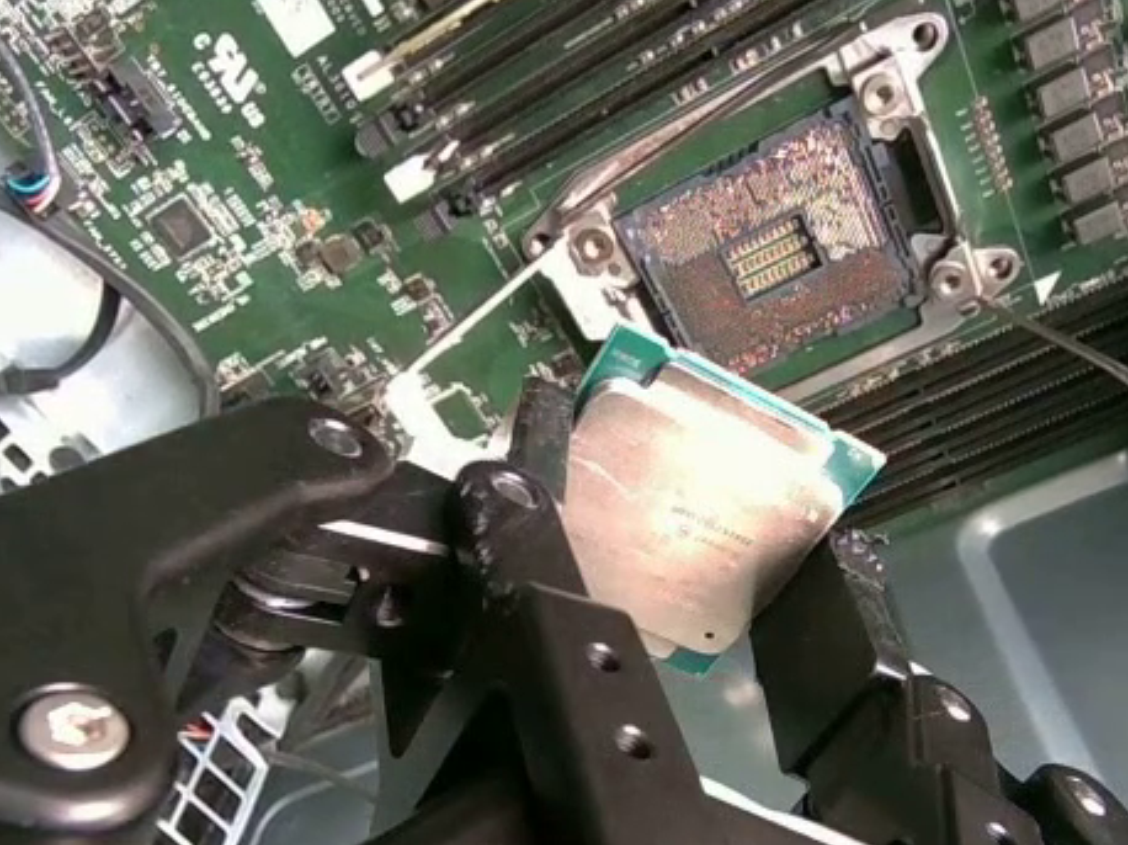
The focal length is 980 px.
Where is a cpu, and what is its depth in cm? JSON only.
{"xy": [695, 528], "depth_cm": 15.0}
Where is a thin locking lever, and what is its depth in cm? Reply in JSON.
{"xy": [1114, 368], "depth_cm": 19.6}
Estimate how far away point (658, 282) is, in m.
0.23
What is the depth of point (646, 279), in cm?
23.2
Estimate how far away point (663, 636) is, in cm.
15.7
